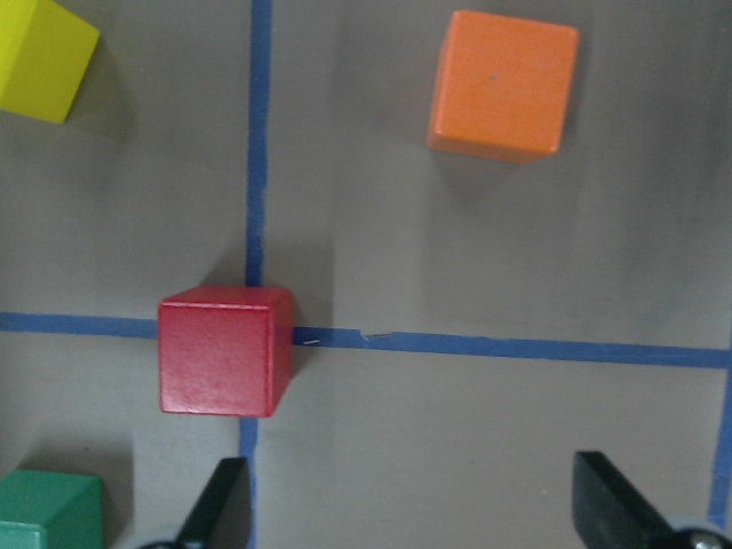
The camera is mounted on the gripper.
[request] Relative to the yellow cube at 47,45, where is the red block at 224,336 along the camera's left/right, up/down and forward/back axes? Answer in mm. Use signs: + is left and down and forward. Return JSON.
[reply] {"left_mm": -76, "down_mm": 123, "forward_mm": -1}
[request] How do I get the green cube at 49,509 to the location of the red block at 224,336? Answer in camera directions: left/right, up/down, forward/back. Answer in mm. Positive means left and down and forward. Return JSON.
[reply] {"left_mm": -91, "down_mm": -85, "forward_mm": -27}
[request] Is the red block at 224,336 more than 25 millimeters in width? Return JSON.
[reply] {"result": true}
